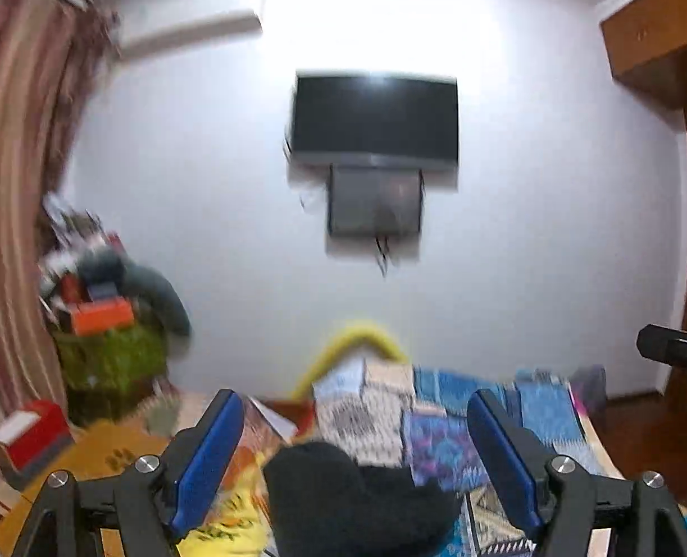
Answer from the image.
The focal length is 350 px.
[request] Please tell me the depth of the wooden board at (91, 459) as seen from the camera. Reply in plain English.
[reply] Measured from the camera, the wooden board at (91, 459) is 0.57 metres away.
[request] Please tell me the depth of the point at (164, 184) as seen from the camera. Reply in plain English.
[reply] Measured from the camera, the point at (164, 184) is 1.52 metres away.
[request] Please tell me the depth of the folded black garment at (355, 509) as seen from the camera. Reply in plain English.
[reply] Measured from the camera, the folded black garment at (355, 509) is 0.44 metres away.
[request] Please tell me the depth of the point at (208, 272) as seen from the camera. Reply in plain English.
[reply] Measured from the camera, the point at (208, 272) is 1.58 metres away.
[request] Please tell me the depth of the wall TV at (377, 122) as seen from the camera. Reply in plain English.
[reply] Measured from the camera, the wall TV at (377, 122) is 1.39 metres away.
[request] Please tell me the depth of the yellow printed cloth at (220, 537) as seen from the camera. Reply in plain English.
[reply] Measured from the camera, the yellow printed cloth at (220, 537) is 0.38 metres away.
